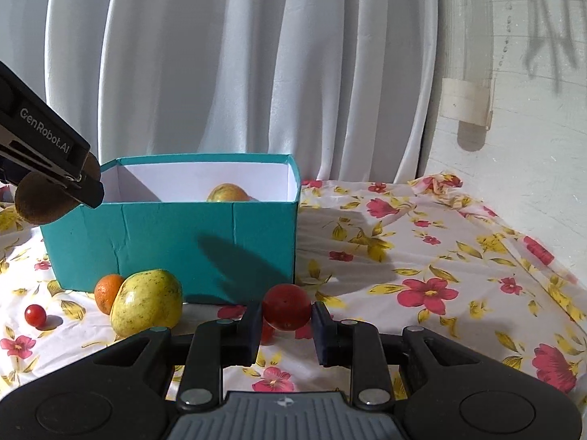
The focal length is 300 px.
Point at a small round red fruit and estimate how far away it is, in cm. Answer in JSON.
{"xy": [286, 307], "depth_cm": 13.1}
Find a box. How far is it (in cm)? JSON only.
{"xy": [168, 243], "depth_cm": 25.9}
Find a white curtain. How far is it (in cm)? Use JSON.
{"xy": [241, 66], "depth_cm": 50.0}
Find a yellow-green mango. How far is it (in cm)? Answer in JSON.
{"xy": [148, 308], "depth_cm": 21.8}
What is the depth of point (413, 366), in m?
0.073
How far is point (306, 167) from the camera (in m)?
0.633
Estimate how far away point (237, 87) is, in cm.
52.1
